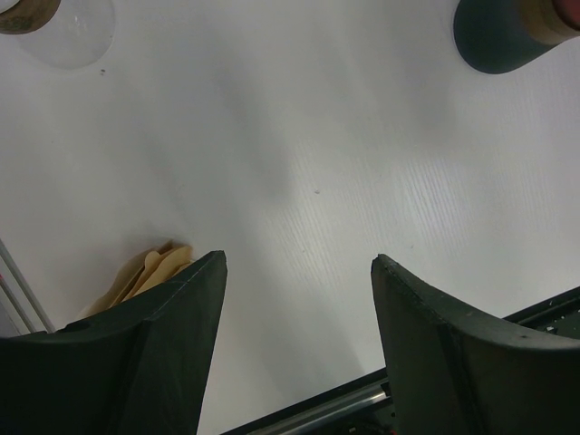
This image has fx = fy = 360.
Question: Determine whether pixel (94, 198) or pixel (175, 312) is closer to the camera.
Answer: pixel (175, 312)

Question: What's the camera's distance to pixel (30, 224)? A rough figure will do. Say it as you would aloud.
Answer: three hundred twenty-six millimetres

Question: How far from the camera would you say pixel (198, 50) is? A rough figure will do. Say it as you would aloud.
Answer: three hundred thirteen millimetres

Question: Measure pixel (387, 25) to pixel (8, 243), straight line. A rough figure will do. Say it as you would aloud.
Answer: four hundred eight millimetres

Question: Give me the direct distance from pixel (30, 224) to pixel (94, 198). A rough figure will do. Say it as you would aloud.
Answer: sixty-four millimetres

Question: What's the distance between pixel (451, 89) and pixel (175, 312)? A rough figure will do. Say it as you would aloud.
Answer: three hundred forty-eight millimetres

